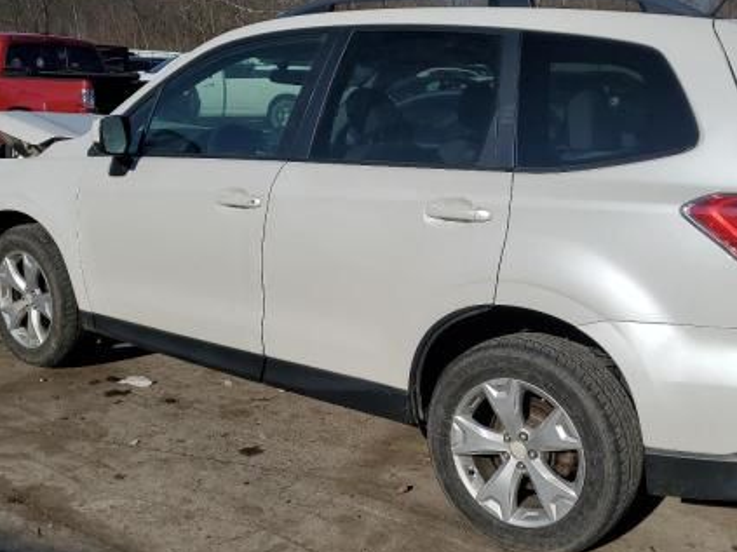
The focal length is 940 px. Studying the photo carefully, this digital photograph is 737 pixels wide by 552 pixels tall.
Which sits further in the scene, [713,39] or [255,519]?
[255,519]

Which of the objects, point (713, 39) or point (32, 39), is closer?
point (713, 39)

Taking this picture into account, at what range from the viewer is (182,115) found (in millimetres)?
4448

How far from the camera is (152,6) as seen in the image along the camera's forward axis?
3888 centimetres

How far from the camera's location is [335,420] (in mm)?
4583

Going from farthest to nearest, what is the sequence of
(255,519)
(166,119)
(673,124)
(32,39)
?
1. (32,39)
2. (166,119)
3. (255,519)
4. (673,124)

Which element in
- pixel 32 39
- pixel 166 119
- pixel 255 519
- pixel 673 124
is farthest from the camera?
pixel 32 39

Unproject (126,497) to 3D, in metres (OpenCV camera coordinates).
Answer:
(-0.96, 0.88, 3.76)

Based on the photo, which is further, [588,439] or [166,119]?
[166,119]

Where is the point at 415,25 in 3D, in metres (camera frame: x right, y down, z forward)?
(0.19, -0.99, 3.68)

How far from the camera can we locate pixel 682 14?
3235 mm

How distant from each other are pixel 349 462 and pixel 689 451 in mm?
1649

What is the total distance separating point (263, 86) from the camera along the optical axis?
424 centimetres

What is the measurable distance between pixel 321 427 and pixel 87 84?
973 cm

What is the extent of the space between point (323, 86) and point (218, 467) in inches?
66.0

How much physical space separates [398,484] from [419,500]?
164 millimetres

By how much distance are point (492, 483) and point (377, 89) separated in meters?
1.59

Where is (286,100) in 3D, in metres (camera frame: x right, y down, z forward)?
(-0.35, -0.75, 4.03)

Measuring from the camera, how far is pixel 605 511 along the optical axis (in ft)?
10.1

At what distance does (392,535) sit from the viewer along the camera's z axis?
11.5 ft

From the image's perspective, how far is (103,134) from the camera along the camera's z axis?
172 inches

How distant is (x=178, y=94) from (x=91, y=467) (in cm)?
173

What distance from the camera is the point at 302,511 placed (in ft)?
12.1
